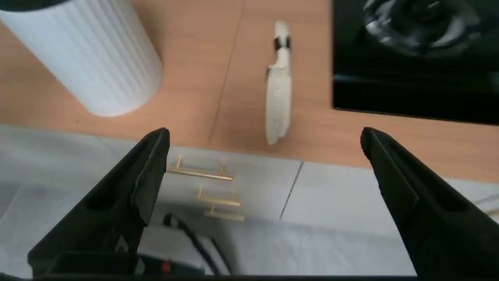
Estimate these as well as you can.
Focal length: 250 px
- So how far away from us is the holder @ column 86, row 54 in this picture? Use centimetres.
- ~32.5 centimetres
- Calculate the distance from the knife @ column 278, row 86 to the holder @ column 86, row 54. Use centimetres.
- ~28.3 centimetres
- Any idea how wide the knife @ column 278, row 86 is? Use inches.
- ~1.7 inches
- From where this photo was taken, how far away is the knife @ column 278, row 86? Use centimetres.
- ~43.1 centimetres
